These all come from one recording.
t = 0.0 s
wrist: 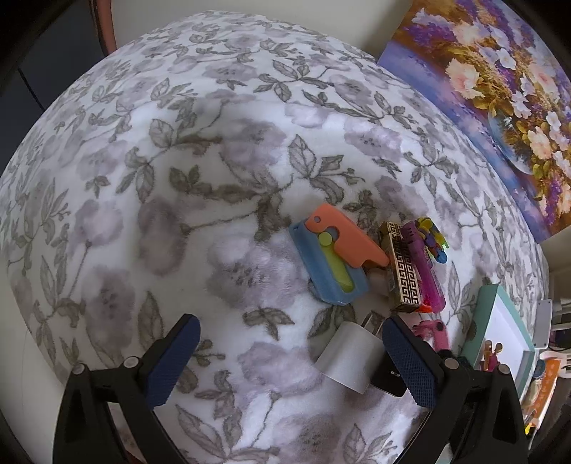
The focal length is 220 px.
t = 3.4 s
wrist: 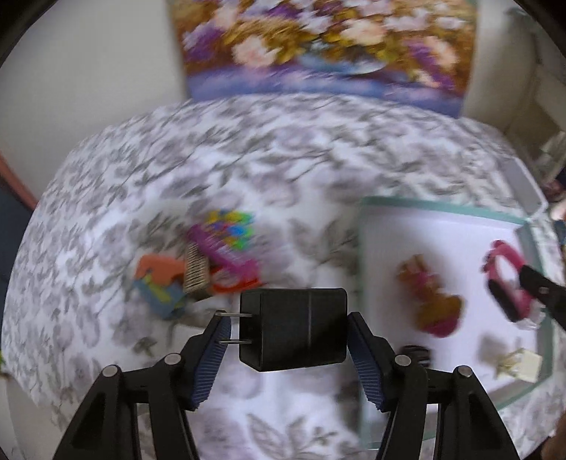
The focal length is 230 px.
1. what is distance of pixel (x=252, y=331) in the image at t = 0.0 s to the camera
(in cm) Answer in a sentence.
Pixel (x=252, y=331) in the image at t = 0.0 s has a depth from the camera of 14.7 cm.
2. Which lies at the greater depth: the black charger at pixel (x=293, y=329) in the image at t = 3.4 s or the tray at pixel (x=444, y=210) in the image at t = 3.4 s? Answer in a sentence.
When the black charger at pixel (x=293, y=329) in the image at t = 3.4 s and the tray at pixel (x=444, y=210) in the image at t = 3.4 s are compared by camera distance, the farther is the tray.
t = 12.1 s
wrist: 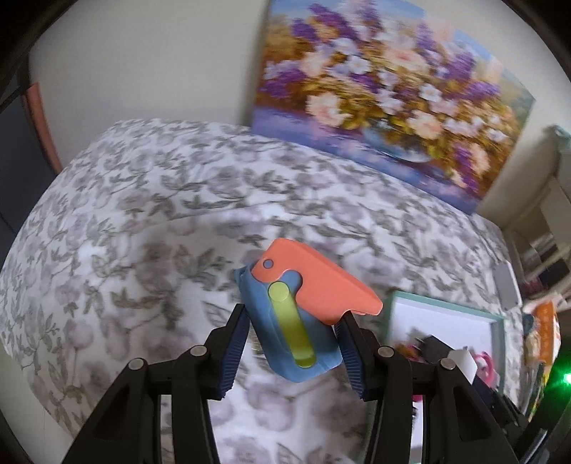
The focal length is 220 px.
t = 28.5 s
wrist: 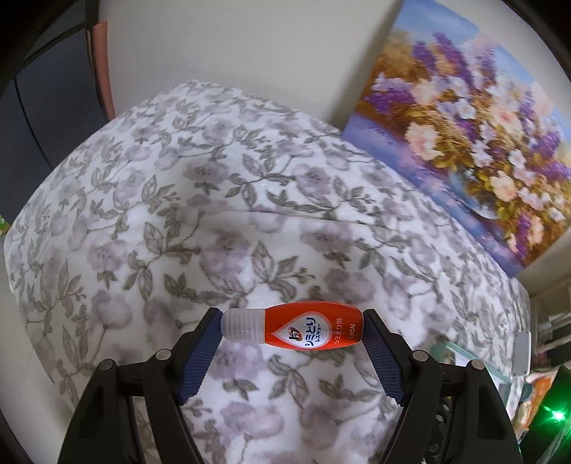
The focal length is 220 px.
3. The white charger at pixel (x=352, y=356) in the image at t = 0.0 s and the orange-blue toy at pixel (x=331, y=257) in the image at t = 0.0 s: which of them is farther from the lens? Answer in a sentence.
Checking the white charger at pixel (x=352, y=356) in the image at t = 0.0 s against the orange-blue toy at pixel (x=331, y=257) in the image at t = 0.0 s, the farther from the camera turns out to be the orange-blue toy.
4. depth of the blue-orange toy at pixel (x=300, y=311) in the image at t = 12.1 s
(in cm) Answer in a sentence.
From the lens, the blue-orange toy at pixel (x=300, y=311) in the image at t = 12.1 s is about 10.8 cm away.
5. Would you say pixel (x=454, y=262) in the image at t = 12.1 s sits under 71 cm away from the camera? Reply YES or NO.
YES
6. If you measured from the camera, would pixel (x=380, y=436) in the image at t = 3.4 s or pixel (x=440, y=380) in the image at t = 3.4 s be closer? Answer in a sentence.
Of pixel (x=440, y=380) in the image at t = 3.4 s and pixel (x=380, y=436) in the image at t = 3.4 s, the one nearer the lens is pixel (x=440, y=380) in the image at t = 3.4 s.
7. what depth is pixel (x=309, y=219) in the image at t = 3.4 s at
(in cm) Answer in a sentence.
The distance between the lens and pixel (x=309, y=219) in the image at t = 3.4 s is 23.7 cm.
